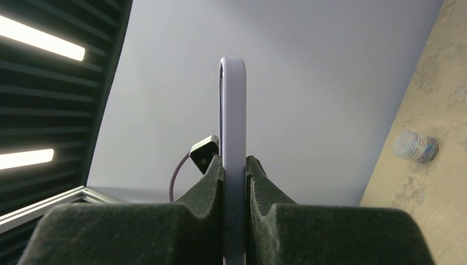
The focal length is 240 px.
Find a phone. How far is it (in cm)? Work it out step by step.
Position in the image: (232, 69)
Edge pixels: (222, 160), (245, 160)
Apparent span = 245 - 222 = 23 px
True span ≈ 1.1 cm
Distance = focal length · true span / apparent span = 240 · 1.1 / 23 = 11.5 cm
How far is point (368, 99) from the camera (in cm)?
70.1
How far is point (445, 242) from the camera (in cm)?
37.3
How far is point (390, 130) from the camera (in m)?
0.670
